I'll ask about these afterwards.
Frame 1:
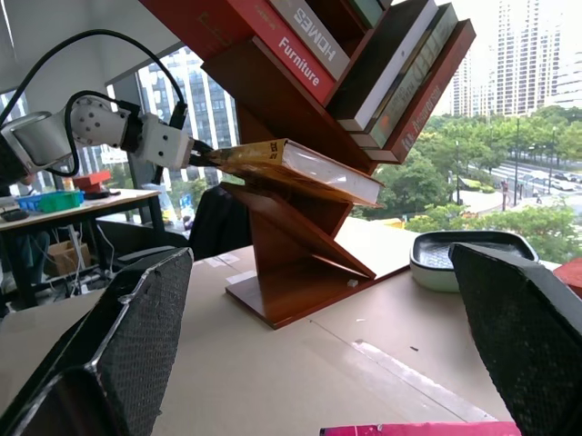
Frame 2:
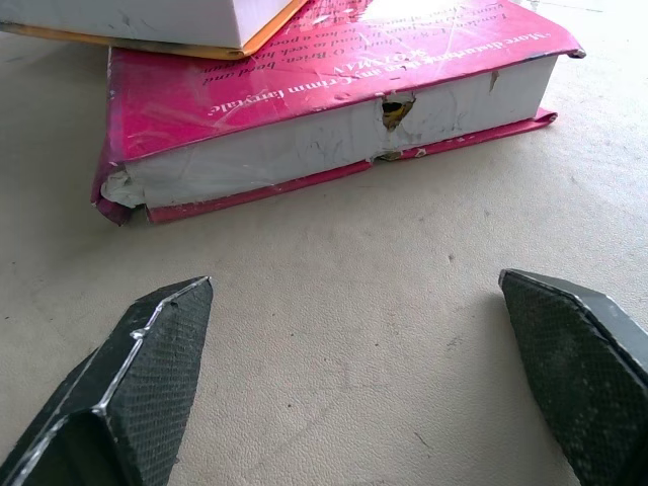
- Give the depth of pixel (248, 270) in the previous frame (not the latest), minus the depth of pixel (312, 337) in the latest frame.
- 52.1 cm
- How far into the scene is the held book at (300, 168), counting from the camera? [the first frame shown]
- around 38.9 cm
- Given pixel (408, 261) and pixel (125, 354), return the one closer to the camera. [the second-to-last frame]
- pixel (125, 354)
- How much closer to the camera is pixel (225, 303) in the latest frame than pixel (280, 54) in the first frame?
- 26.0 cm
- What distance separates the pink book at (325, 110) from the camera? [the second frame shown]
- around 11.7 cm
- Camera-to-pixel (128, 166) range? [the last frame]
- around 10.8 cm
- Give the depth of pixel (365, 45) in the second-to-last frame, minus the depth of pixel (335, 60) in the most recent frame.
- 32.2 cm
